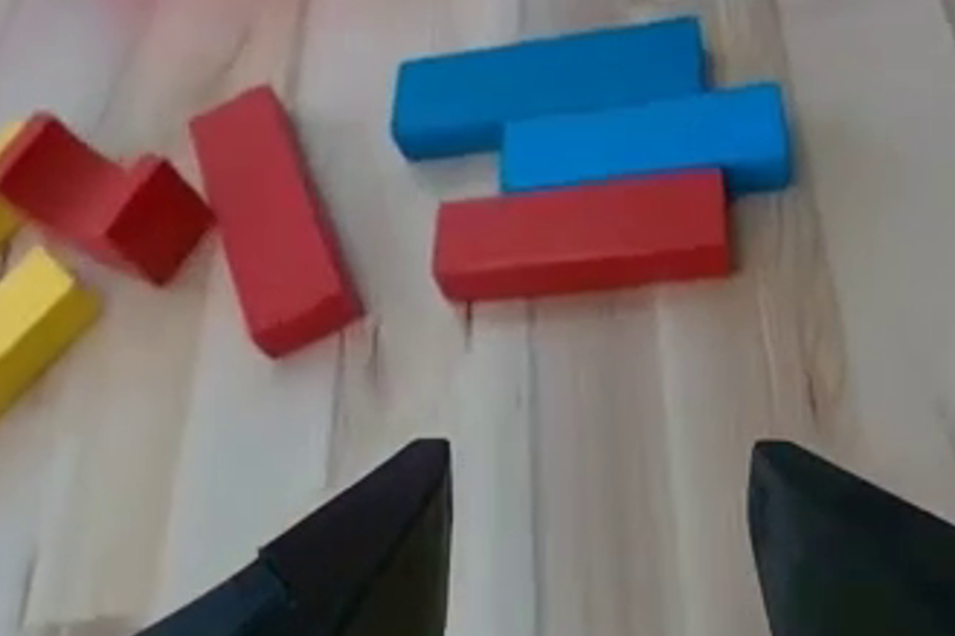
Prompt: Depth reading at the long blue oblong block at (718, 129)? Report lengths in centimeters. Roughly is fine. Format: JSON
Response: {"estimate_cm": 24}

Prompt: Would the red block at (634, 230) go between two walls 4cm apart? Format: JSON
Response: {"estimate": true}

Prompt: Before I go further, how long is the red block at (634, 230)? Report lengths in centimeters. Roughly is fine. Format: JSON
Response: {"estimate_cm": 8}

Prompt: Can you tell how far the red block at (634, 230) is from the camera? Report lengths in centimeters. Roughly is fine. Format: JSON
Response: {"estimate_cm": 24}

